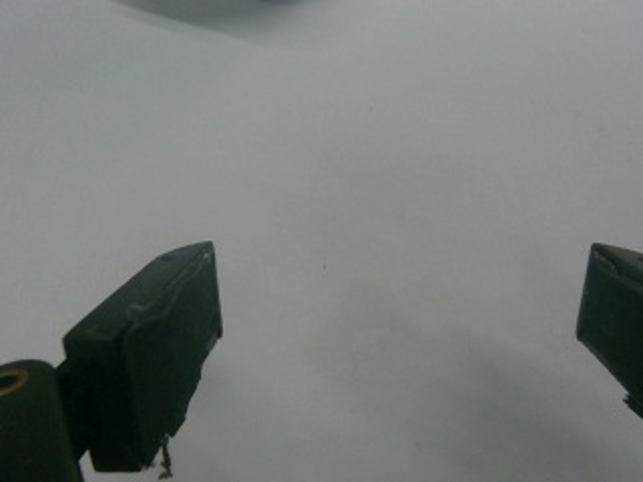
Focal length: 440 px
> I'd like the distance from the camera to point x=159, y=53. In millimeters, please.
218 mm
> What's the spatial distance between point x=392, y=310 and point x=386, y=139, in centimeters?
7.2 cm
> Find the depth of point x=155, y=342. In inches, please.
2.8 in
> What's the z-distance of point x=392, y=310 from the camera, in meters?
0.138 m
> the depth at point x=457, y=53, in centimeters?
19.7 cm
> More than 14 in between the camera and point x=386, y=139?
No
